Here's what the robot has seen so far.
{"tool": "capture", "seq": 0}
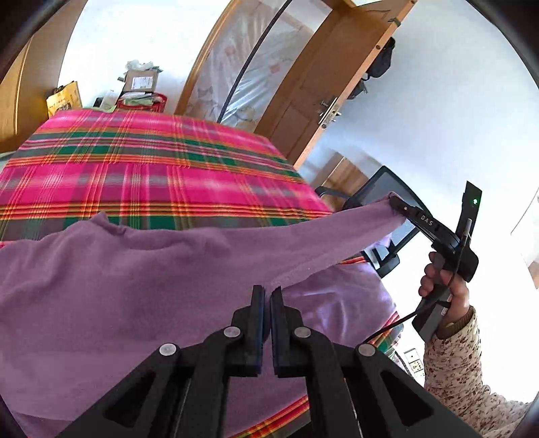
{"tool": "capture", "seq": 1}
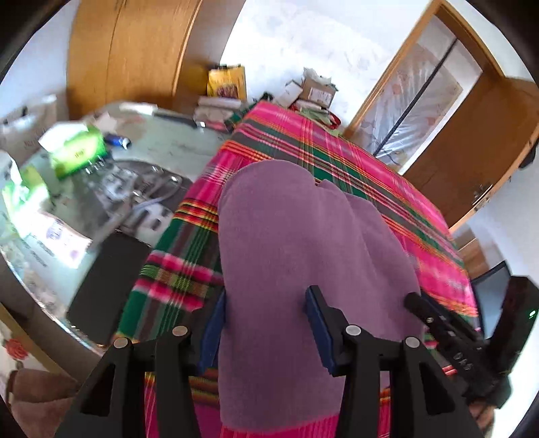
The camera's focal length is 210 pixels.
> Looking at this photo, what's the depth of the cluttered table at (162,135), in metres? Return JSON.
{"value_m": 0.43}
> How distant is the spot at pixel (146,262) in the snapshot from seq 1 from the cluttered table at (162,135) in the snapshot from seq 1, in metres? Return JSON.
{"value_m": 0.43}
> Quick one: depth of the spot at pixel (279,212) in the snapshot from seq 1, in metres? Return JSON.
{"value_m": 0.15}
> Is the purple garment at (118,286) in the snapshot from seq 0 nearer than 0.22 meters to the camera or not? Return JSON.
{"value": true}
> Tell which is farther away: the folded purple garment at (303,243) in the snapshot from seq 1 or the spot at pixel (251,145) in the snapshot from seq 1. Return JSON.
{"value": "spot at pixel (251,145) in the snapshot from seq 1"}
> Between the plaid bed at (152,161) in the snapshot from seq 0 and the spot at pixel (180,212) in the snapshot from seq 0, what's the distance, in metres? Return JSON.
{"value_m": 0.14}
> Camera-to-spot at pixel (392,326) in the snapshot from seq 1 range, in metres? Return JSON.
{"value_m": 0.16}
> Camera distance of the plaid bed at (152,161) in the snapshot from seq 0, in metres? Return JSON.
{"value_m": 0.31}
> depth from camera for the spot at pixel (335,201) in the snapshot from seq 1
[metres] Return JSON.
{"value_m": 0.20}
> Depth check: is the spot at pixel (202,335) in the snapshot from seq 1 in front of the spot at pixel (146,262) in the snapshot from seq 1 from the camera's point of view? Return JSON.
{"value": true}
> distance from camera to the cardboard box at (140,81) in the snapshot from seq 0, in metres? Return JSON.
{"value_m": 0.75}
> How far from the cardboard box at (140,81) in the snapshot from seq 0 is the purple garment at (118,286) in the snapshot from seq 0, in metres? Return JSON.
{"value_m": 1.26}
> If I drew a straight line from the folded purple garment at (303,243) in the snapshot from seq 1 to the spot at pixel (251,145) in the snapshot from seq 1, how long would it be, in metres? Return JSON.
{"value_m": 0.21}
